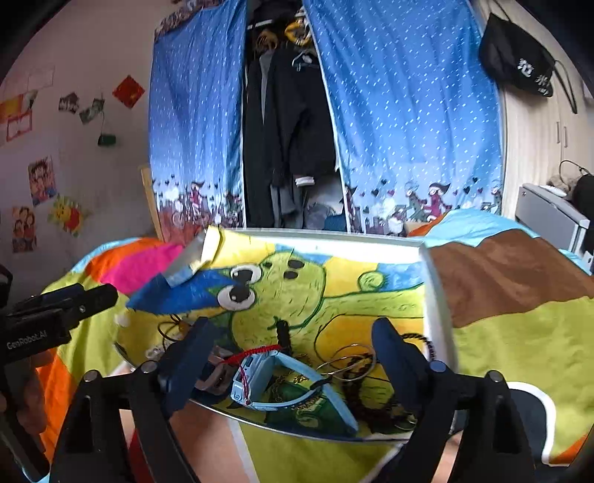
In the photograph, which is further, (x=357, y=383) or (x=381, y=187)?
(x=381, y=187)

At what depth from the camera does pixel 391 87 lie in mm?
572

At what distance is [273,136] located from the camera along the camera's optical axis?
0.79m

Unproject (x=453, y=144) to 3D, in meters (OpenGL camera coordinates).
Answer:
(0.537, 0.382, -0.552)

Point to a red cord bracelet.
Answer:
(256, 350)

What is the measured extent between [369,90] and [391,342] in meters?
0.84

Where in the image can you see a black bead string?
(421, 340)

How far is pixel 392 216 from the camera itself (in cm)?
79.7

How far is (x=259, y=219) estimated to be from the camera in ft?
3.35

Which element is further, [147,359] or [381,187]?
[381,187]

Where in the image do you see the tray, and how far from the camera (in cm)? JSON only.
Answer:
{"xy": [435, 297], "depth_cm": 21.6}

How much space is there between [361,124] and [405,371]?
2.639ft

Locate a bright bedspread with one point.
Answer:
(520, 334)

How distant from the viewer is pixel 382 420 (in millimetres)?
139

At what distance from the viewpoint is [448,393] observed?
5.1cm

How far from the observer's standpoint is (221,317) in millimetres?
261

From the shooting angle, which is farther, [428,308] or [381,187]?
[381,187]

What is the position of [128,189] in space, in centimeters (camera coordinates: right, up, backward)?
(-165.2, 69.3, -177.2)

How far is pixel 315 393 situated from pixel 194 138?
109.9cm

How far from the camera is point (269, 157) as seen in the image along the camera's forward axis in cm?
84.0

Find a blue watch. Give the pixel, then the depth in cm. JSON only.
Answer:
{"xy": [256, 379], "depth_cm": 16.0}

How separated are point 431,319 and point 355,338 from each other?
0.293 feet
